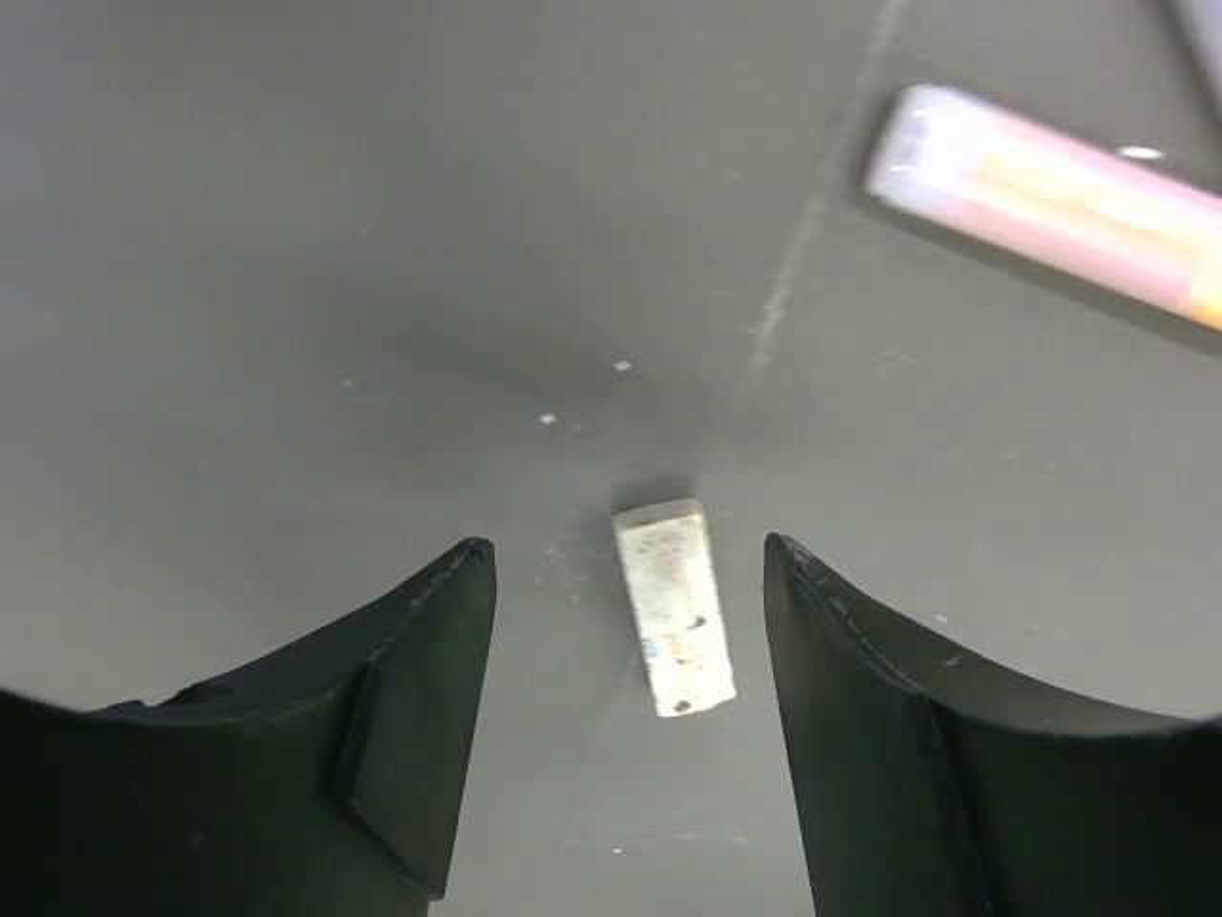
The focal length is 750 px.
The small white block at (663, 535) has a width of 2.0 cm.
In camera coordinates, the small white block at (663, 535) has a depth of 17.6 cm.
